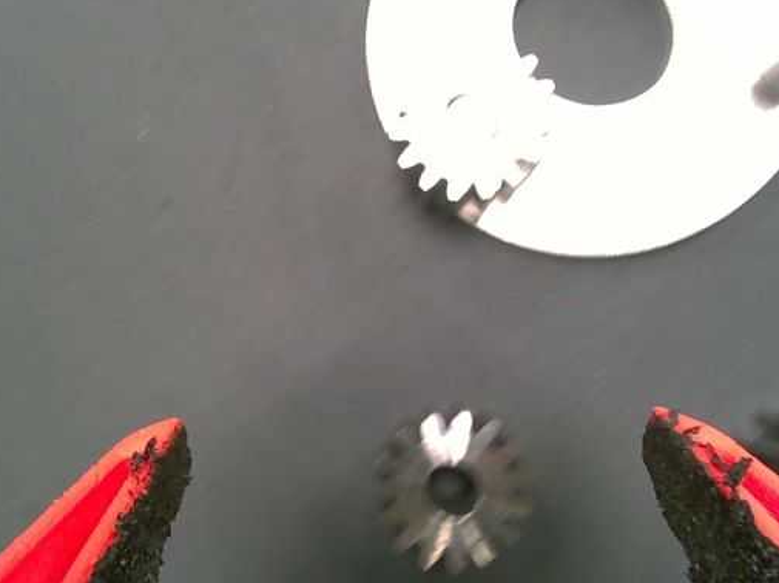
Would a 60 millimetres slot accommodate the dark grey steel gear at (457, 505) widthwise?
Yep.

